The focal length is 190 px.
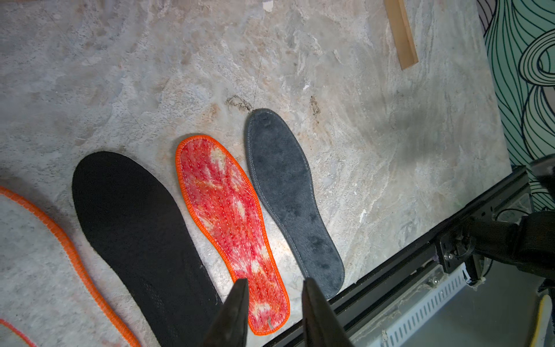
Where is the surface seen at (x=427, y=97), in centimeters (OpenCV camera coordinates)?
(30.2, -14.6, 38.1)

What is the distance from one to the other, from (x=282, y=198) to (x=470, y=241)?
0.392 metres

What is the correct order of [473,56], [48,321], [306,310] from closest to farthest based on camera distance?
[306,310]
[48,321]
[473,56]

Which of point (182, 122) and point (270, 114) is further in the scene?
point (270, 114)

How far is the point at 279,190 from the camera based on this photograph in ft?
0.832

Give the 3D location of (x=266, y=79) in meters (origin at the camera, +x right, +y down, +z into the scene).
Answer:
(-0.010, -0.122, 0.260)

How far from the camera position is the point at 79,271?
0.176 metres

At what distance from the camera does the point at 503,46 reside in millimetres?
486

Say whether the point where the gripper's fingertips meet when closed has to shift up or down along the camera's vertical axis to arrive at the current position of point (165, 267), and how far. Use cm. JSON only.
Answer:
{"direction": "down", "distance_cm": 3.8}

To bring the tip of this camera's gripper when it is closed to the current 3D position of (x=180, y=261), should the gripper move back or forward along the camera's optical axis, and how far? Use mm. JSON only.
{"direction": "forward", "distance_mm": 113}

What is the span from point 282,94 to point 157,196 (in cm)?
19.5

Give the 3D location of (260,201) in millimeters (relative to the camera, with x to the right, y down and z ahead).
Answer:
(-17, 30, 252)

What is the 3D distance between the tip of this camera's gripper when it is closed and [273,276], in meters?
0.164

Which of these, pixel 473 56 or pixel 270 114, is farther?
pixel 473 56

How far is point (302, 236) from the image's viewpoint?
0.263 meters

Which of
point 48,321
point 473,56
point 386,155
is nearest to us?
point 48,321

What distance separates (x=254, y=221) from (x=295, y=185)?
0.230ft

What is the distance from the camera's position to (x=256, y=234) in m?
0.239

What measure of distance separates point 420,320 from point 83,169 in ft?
1.720

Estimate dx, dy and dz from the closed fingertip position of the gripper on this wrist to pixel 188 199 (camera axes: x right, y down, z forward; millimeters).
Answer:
(-93, -27, 118)

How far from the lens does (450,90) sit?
409mm

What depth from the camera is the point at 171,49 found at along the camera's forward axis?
21.9 centimetres

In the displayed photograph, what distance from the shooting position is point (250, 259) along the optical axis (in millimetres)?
236

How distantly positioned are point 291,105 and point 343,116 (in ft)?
0.293

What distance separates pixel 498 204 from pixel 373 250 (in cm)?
39.5

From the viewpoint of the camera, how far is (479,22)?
460mm

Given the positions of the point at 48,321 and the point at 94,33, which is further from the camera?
the point at 94,33
